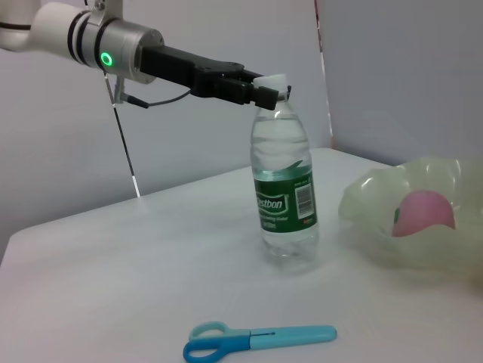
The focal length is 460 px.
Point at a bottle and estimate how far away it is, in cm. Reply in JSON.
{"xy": [281, 158], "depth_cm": 43.5}
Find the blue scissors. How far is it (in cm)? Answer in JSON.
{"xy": [232, 340], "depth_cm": 37.5}
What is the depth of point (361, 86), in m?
0.795
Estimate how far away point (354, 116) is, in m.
0.840
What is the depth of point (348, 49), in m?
0.803
